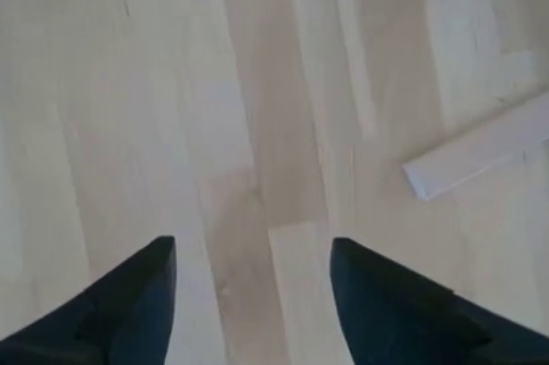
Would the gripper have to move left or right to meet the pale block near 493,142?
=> right
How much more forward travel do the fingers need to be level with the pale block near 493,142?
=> approx. 210 mm
